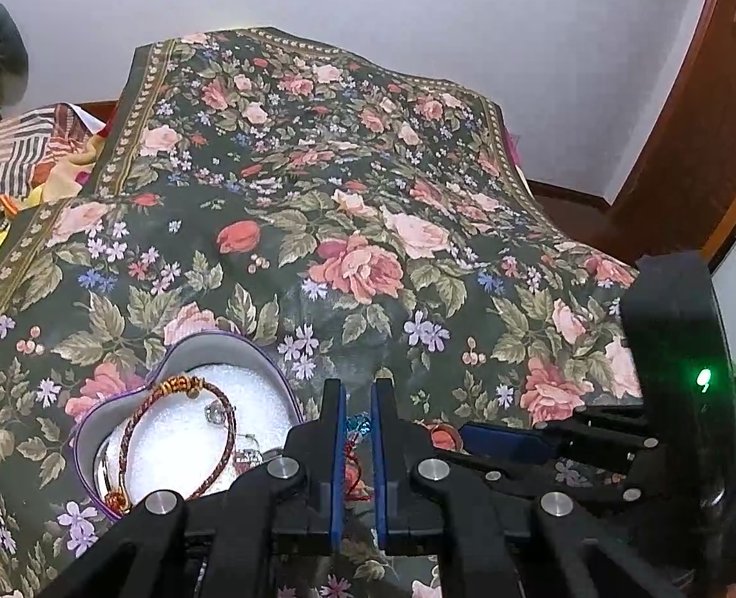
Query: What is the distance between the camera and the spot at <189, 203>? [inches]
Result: 9.8 inches.
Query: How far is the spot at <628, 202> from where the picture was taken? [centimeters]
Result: 178.3 centimeters.
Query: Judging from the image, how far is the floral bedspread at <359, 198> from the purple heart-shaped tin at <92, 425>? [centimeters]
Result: 23.6 centimeters.
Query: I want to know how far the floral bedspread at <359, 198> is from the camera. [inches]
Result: 11.6 inches.
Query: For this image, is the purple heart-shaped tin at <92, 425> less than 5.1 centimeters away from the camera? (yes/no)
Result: No.
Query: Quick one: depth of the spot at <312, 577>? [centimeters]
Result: 12.9 centimeters.
